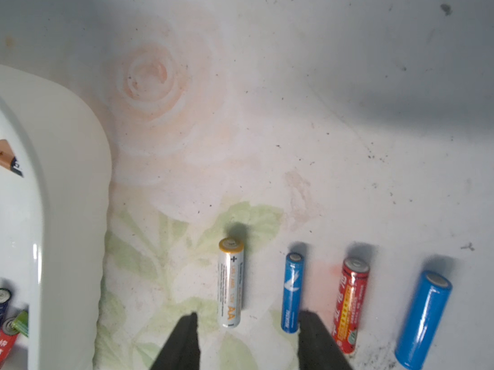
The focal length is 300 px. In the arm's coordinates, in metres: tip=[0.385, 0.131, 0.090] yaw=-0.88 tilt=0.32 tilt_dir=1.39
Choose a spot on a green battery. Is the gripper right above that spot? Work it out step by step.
Green battery: pixel (21, 322)
Going straight down, the gripper lands at: (270, 215)
Error right in the picture ≈ -0.174 m
Error up in the picture ≈ -0.090 m
Picture right, in the arm's axes = (cos(yaw), sin(yaw)) = (cos(-0.88), sin(-0.88)) = (0.637, -0.771)
Picture up, in the arm's axes = (-sin(yaw), cos(yaw)) = (0.771, 0.637)
Move = error right * picture right + error up * picture up = -0.174 * (0.637, -0.771) + (-0.090) * (0.771, 0.637) = (-0.180, 0.077) m
Goal = tip + move = (0.385, 0.131) + (-0.180, 0.077) = (0.205, 0.208) m
Length of the move = sqrt((-0.180)^2 + 0.077^2) = 0.196 m
Lined up (within 0.02 m)? 0.196 >= 0.02, so no
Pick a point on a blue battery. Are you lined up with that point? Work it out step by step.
Blue battery: pixel (433, 288)
Going straight down, the gripper lands at: (270, 215)
Error right in the picture ≈ 0.082 m
Error up in the picture ≈ -0.023 m
Picture right, in the arm's axes = (cos(yaw), sin(yaw)) = (cos(-0.88), sin(-0.88)) = (0.637, -0.771)
Picture up, in the arm's axes = (-sin(yaw), cos(yaw)) = (0.771, 0.637)
Move = error right * picture right + error up * picture up = 0.082 * (0.637, -0.771) + (-0.023) * (0.771, 0.637) = (0.035, -0.078) m
Goal = tip + move = (0.385, 0.131) + (0.035, -0.078) = (0.420, 0.053) m
Length of the move = sqrt(0.035^2 + (-0.078)^2) = 0.085 m
Lined up (within 0.02 m)? 0.085 >= 0.02, so no
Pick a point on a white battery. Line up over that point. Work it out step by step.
White battery: pixel (232, 252)
Going straight down, the gripper lands at: (270, 215)
Error right in the picture ≈ -0.020 m
Error up in the picture ≈ -0.017 m
Picture right, in the arm's axes = (cos(yaw), sin(yaw)) = (cos(-0.88), sin(-0.88)) = (0.637, -0.771)
Picture up, in the arm's axes = (-sin(yaw), cos(yaw)) = (0.771, 0.637)
Move = error right * picture right + error up * picture up = -0.020 * (0.637, -0.771) + (-0.017) * (0.771, 0.637) = (-0.026, 0.005) m
Goal = tip + move = (0.385, 0.131) + (-0.026, 0.005) = (0.359, 0.136) m
Length of the move = sqrt((-0.026)^2 + 0.005^2) = 0.026 m
Lined up to begin with (within 0.02 m)? 0.026 >= 0.02, so no
